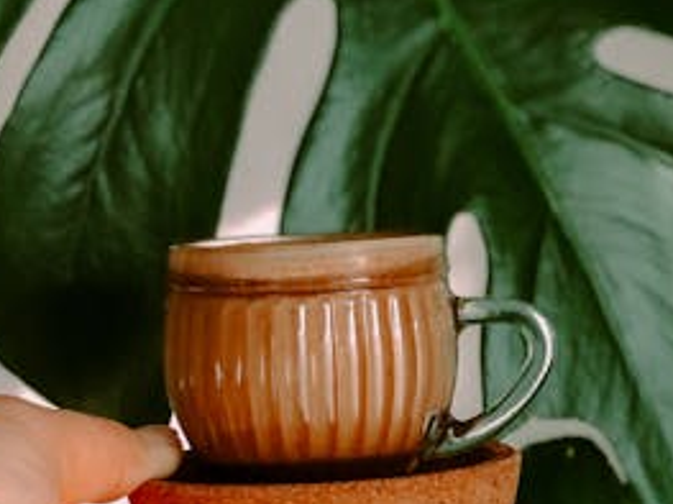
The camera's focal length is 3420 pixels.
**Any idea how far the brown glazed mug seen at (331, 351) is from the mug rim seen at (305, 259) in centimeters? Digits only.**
2.6

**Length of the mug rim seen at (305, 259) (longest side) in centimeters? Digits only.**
7.5

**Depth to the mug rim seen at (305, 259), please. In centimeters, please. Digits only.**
92.7

